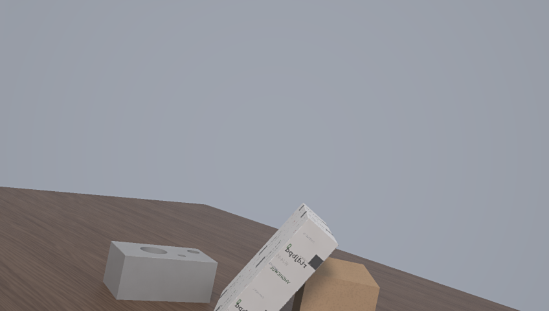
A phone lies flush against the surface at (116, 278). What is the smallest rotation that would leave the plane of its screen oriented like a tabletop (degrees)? about 90 degrees
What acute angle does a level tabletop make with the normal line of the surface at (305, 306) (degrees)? about 0 degrees
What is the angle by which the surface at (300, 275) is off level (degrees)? about 90 degrees
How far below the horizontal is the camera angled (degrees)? about 0 degrees
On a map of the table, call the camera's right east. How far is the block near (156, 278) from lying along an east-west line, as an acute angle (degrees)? about 31 degrees
